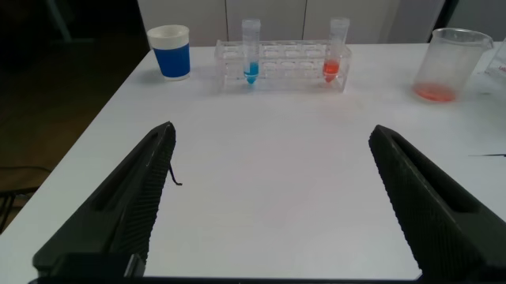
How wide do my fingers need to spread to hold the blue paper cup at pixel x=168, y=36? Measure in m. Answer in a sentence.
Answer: The real-world width of the blue paper cup at pixel x=168, y=36 is close to 0.062 metres.
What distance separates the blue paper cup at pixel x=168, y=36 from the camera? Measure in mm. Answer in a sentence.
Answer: In camera coordinates, the blue paper cup at pixel x=168, y=36 has a depth of 505 millimetres.
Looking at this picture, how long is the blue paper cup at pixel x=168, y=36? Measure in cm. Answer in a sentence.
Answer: In real life, the blue paper cup at pixel x=168, y=36 is about 10.7 centimetres long.
